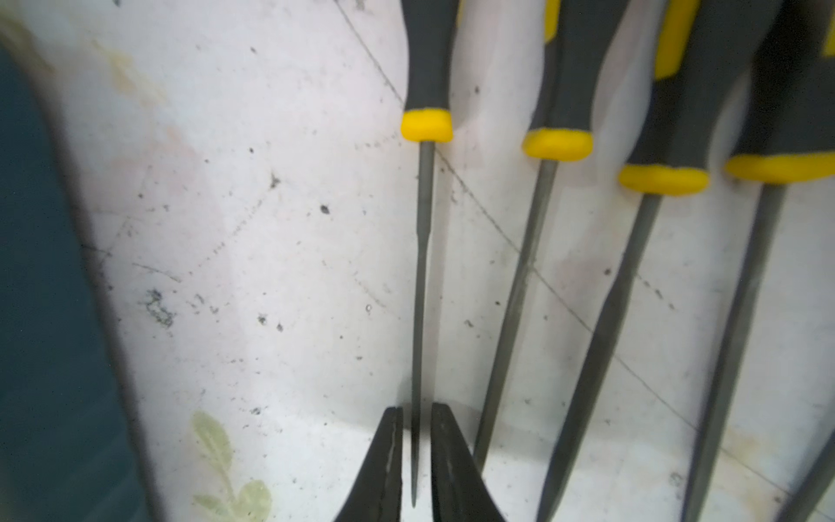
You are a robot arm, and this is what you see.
Question: The screwdriver located at [422, 225] — how much sideways and how much up or down to line up? Answer in m. Round it. Count right and up as positive.
Answer: [0.00, 0.06]

